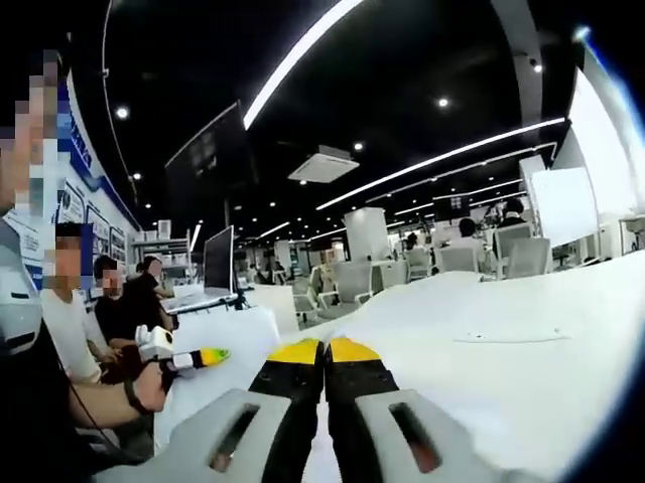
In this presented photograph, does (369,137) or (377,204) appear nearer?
(369,137)

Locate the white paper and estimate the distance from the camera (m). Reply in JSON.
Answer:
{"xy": [484, 352], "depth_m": 0.279}

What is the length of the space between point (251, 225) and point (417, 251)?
13.077 ft

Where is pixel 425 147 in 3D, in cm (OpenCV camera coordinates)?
(197.4, -187.4, 342.9)

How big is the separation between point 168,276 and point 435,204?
5.516 m

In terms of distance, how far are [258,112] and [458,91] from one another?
258.2 centimetres

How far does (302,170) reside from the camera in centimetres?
341.7

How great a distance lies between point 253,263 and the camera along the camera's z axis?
512.0cm

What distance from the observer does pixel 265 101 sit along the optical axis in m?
1.693

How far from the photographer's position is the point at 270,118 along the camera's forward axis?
2.447m

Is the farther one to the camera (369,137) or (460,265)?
(369,137)

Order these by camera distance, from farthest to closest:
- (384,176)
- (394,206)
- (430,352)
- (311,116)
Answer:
(394,206) > (384,176) > (311,116) > (430,352)

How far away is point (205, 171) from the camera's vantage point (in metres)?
0.748

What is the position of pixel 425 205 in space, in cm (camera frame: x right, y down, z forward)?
(269.7, -102.2, 505.3)

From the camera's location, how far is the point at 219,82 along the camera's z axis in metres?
1.578

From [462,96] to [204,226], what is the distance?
241.55 inches

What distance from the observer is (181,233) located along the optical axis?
471.4 cm

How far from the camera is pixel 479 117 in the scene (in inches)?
89.25
